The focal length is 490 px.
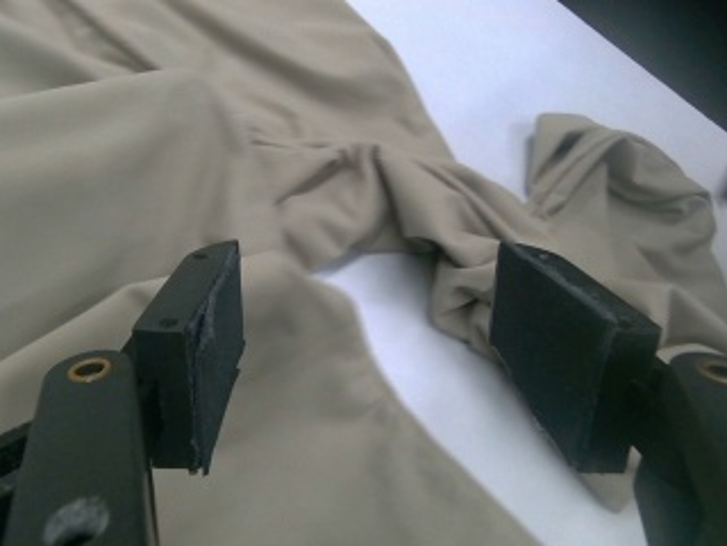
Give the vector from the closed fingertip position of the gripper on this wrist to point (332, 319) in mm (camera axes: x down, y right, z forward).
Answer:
(16, -12, 76)

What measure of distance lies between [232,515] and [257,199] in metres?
0.10

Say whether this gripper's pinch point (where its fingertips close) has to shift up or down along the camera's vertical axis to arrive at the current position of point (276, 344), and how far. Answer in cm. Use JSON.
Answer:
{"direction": "down", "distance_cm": 2.3}

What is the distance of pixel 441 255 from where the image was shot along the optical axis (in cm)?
22.1

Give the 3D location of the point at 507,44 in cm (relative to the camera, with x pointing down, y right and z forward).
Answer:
(-16.3, 10.2, 36.2)

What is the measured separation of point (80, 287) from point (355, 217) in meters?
0.10

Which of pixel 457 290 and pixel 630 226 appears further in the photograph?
pixel 630 226

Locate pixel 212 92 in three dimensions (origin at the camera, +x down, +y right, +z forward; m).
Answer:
(-0.062, -0.052, 0.164)

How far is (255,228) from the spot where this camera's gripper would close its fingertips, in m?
0.07

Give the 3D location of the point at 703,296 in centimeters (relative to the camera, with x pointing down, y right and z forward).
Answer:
(1.3, 18.5, 28.7)

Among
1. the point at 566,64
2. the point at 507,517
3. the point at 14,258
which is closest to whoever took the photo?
the point at 14,258

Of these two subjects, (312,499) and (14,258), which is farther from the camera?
(312,499)

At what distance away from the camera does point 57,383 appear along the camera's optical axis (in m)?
0.06

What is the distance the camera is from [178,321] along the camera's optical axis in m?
0.07

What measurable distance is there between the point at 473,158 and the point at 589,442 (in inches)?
8.57

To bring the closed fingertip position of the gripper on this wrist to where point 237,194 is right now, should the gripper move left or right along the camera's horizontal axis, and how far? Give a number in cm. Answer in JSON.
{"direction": "left", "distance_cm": 4.2}

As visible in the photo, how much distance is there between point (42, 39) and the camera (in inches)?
7.12

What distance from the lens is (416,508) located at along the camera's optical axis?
16.9 centimetres

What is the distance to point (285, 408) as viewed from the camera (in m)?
0.17

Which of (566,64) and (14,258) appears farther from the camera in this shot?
(566,64)

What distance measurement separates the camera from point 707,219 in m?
0.29

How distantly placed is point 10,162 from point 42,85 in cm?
7.3

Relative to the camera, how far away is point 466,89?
0.31m

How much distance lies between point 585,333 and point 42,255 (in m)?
0.14

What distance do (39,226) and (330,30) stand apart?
0.20 metres

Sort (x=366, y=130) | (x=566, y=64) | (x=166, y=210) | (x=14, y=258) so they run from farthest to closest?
(x=566, y=64) > (x=366, y=130) > (x=166, y=210) > (x=14, y=258)

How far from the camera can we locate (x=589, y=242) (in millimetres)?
267
